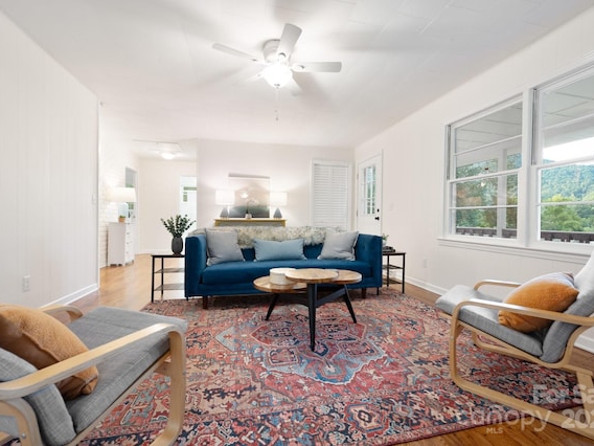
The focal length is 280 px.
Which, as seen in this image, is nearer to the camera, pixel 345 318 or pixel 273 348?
pixel 273 348

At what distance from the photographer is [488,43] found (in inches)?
96.5

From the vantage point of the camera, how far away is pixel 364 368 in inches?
69.3

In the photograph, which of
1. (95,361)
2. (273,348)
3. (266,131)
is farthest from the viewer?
(266,131)

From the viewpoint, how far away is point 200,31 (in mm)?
2420

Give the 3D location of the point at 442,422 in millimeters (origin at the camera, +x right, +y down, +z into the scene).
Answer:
(671, 914, 1283)

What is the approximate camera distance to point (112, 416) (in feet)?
4.43

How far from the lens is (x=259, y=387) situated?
1.56 meters

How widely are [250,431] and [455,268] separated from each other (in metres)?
2.92

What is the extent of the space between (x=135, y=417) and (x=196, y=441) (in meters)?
0.36

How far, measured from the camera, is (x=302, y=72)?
10.0 ft

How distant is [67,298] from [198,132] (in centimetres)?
328

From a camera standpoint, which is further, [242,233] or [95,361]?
[242,233]

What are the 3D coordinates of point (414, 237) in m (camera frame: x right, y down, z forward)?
(1.71, 0.20, 4.07)

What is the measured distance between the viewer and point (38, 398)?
2.42 ft

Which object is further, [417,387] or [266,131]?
[266,131]

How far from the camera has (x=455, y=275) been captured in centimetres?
327

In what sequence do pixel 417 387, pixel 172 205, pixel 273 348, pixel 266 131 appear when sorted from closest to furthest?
pixel 417 387 < pixel 273 348 < pixel 266 131 < pixel 172 205

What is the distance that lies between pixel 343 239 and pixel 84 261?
10.3 ft

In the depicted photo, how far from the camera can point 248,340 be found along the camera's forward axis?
7.05 feet

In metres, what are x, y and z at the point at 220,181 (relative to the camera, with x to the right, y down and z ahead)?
(-1.52, -0.82, 5.71)

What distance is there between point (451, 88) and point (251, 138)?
351 centimetres

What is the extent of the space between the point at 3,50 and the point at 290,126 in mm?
3314
